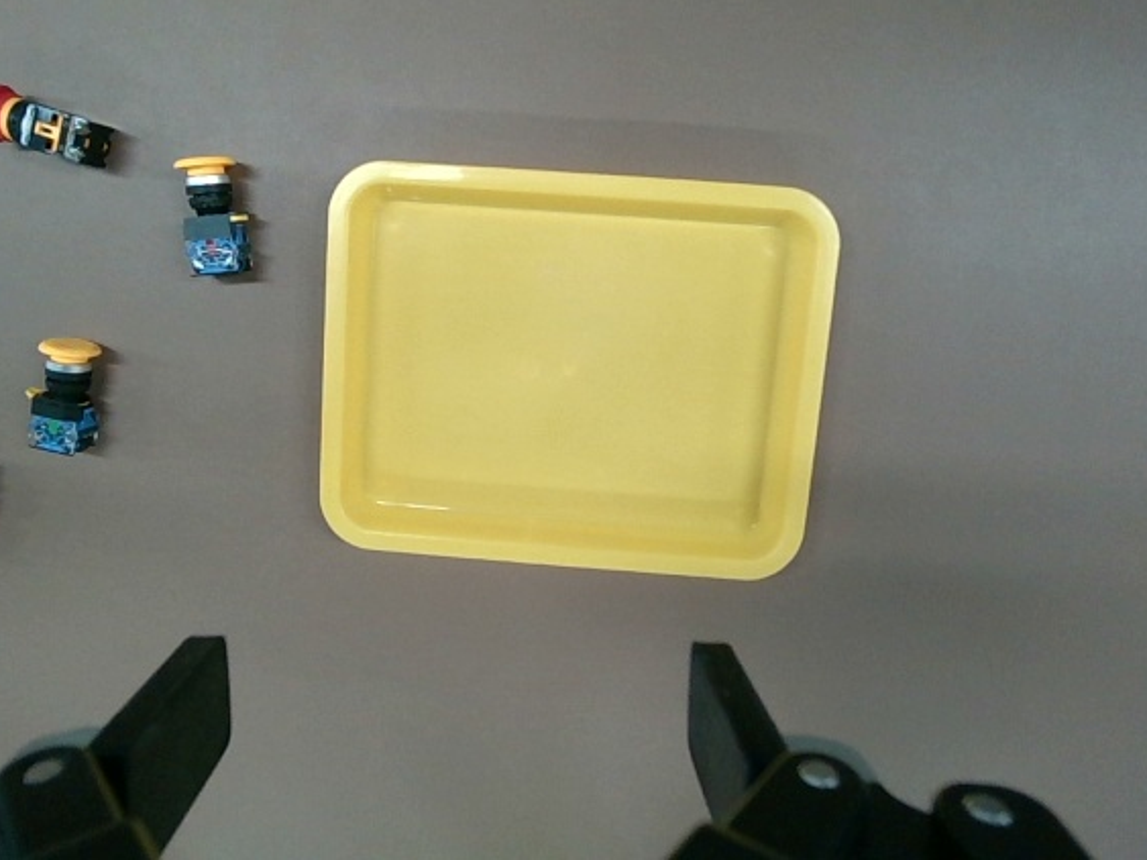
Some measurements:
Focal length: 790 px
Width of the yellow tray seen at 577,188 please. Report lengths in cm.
It's about 34 cm across.
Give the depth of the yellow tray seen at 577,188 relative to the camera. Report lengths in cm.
52 cm, roughly.
